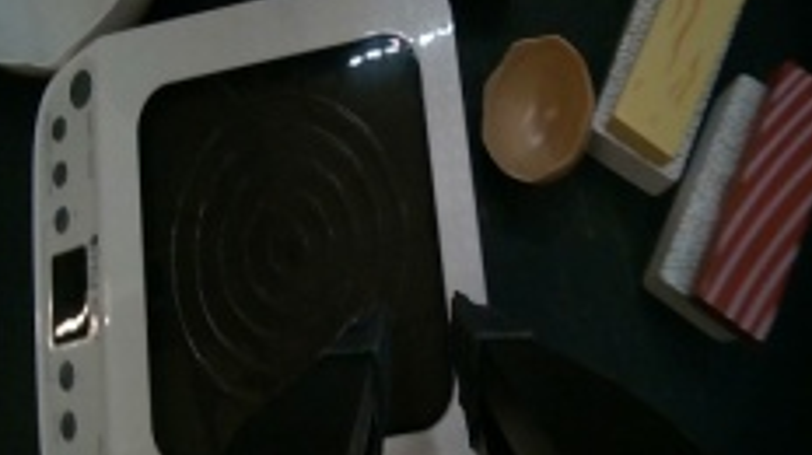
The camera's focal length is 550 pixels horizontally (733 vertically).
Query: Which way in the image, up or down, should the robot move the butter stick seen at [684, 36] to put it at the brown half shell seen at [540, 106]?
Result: Down.
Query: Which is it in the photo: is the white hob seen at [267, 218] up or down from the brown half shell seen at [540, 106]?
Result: Down.
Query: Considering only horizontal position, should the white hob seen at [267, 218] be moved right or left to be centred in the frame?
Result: Right.
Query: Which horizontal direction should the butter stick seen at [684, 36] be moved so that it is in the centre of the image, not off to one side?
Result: Left.
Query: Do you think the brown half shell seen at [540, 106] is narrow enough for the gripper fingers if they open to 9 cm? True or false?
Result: True.
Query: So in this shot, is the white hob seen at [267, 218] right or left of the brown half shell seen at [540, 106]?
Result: Left.
